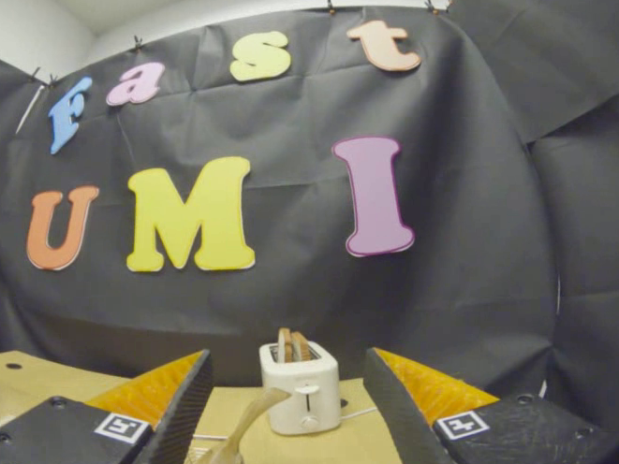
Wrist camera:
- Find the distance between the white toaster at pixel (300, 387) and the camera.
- It's 16.2 inches away.
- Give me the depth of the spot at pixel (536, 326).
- Around 23.5 inches.
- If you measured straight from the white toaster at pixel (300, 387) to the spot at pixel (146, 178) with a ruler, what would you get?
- Somewhere around 28.9 inches.
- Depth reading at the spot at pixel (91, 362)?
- 25.4 inches from the camera.
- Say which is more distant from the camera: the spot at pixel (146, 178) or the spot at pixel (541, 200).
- I think the spot at pixel (146, 178).
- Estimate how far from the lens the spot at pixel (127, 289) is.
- About 27.3 inches from the camera.
